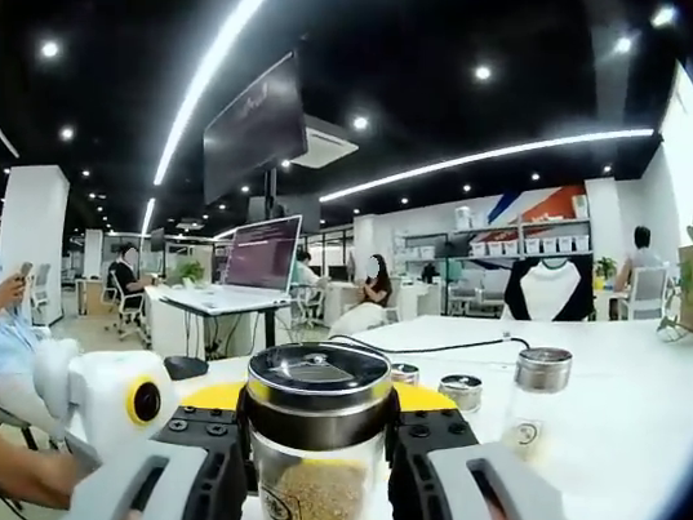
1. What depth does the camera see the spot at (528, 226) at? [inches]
The spot at (528, 226) sits about 158.5 inches away.
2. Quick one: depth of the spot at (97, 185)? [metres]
Its depth is about 3.474 metres.
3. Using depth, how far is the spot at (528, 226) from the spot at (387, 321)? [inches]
Best guess: 131.6 inches.
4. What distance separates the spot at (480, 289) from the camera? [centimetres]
Somewhere near 385.7 centimetres.
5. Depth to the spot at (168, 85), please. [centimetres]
About 192.5 centimetres.
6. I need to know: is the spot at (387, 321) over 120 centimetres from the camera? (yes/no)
Yes.
